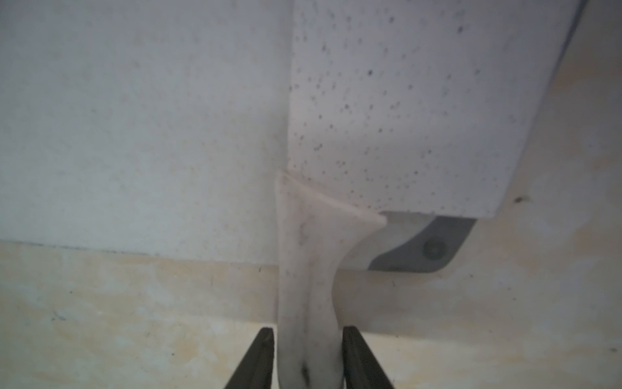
- Starting from the current fingertip position, how should the arm move in the gripper frame to reach the knife at pixel [396, 101]?
- Right: 2.4 centimeters; up: 8.4 centimeters; forward: 0.3 centimeters
